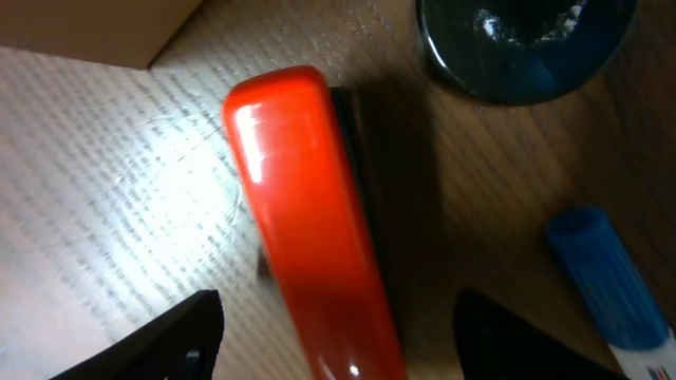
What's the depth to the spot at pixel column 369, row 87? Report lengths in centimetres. 9.7 cm
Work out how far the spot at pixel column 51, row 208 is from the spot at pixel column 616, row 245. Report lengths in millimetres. 172 mm
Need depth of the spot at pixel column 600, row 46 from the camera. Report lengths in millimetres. 73 mm
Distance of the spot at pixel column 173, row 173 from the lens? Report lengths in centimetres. 10.8 cm
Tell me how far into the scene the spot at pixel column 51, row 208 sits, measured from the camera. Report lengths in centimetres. 11.5 cm
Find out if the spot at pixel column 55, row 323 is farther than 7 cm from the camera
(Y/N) Y
